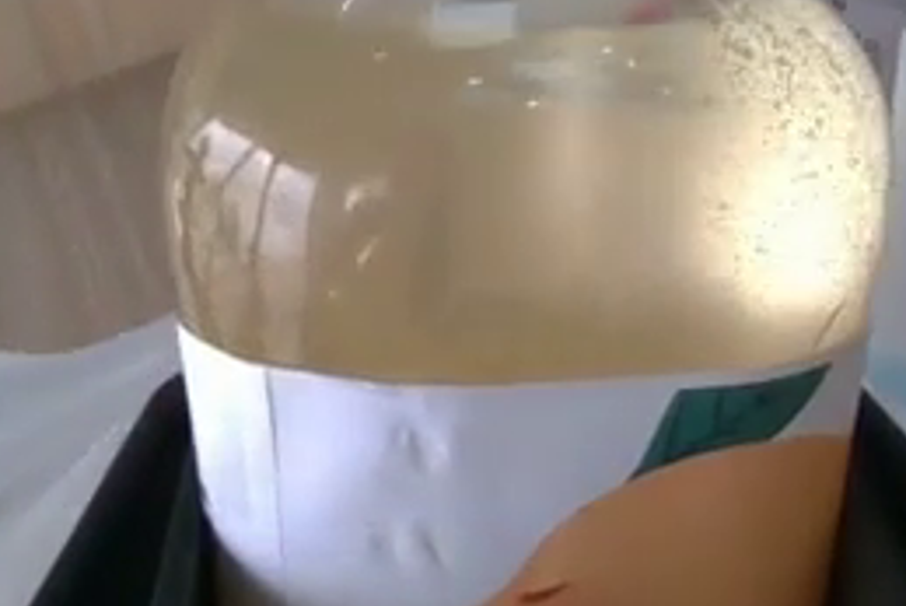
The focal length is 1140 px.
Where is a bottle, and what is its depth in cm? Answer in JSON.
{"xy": [526, 141], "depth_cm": 8.3}
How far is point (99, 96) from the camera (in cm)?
49.9
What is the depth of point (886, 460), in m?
0.103
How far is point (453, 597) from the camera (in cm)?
9.4
